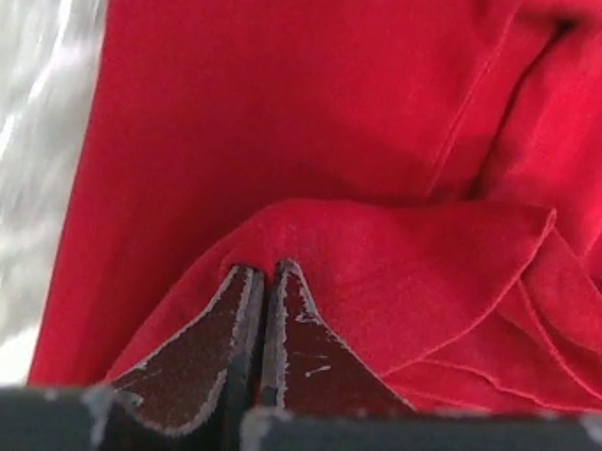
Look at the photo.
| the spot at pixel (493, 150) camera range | 248 millimeters |
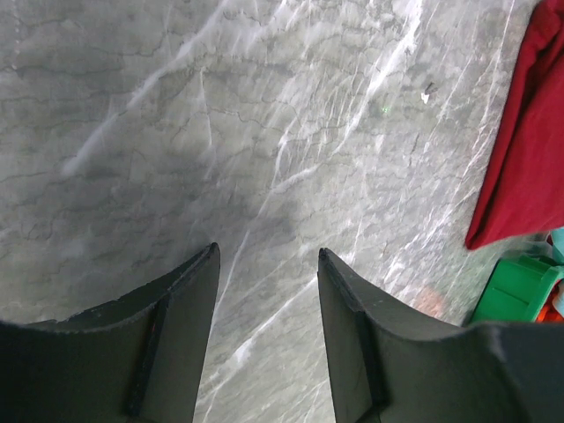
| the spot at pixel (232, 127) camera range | 136 millimeters |
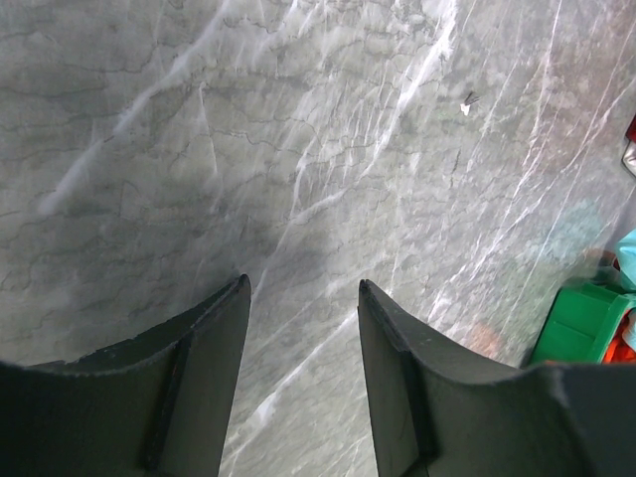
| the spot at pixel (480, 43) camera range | 197 millimeters |
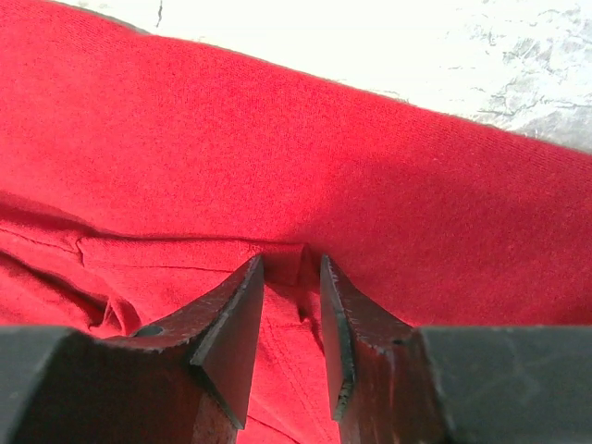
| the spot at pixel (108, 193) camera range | 162 millimeters |
